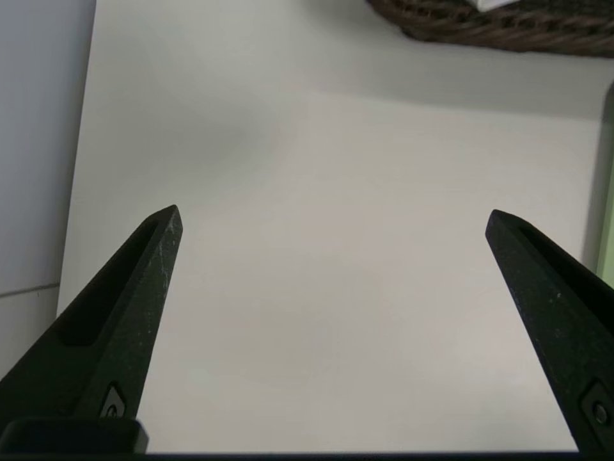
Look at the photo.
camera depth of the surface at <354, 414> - 0.33 m.
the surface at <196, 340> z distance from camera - 0.34 m.
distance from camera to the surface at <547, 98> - 0.32 m.
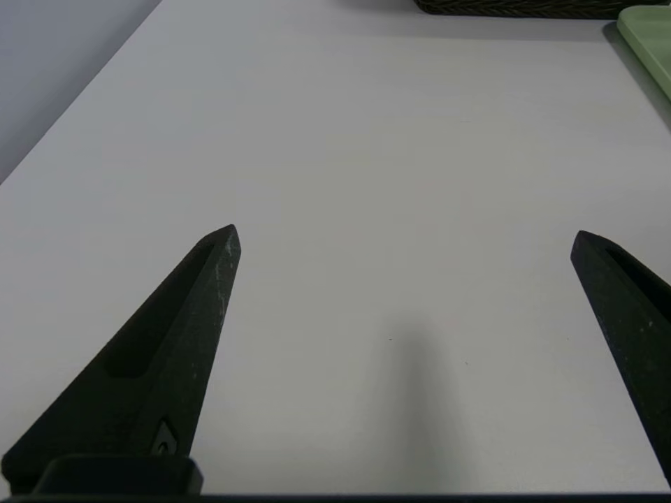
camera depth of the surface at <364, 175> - 0.26 m.
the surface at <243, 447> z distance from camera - 0.16 m.
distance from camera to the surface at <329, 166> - 0.27 m.
